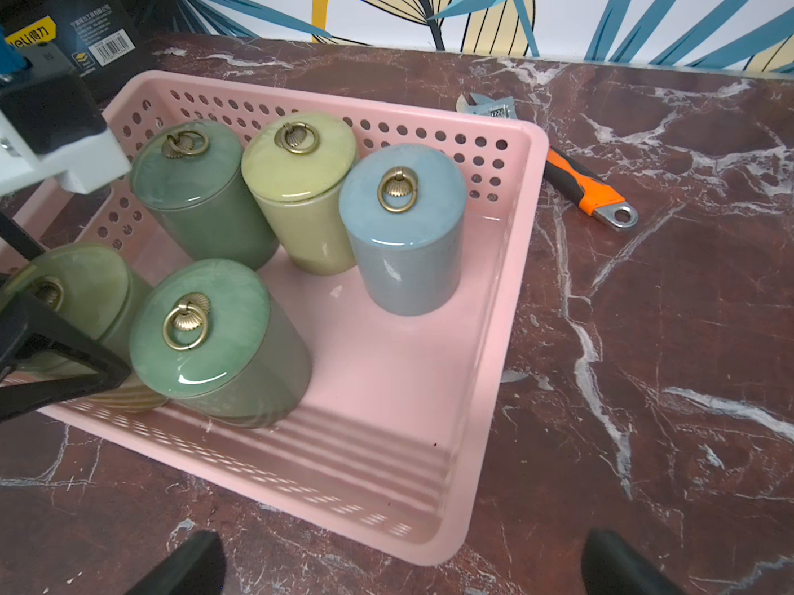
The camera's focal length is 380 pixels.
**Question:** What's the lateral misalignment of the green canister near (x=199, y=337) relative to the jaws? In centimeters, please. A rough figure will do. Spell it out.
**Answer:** left: eleven centimetres

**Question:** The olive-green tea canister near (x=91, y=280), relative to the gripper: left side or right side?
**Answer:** left

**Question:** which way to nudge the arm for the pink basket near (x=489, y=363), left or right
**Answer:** right

